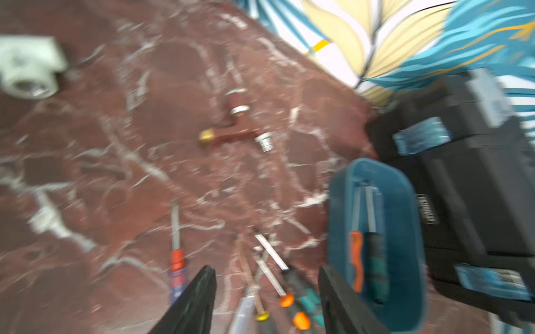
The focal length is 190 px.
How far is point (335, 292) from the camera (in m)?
0.07
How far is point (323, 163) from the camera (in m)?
0.38
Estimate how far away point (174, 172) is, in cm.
26.9
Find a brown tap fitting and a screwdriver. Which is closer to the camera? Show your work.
Brown tap fitting: at (246, 128), depth ≈ 30.7 cm
Screwdriver: at (305, 294), depth ≈ 27.3 cm
Compare the depths: 27.3 < 30.7
Closer: screwdriver
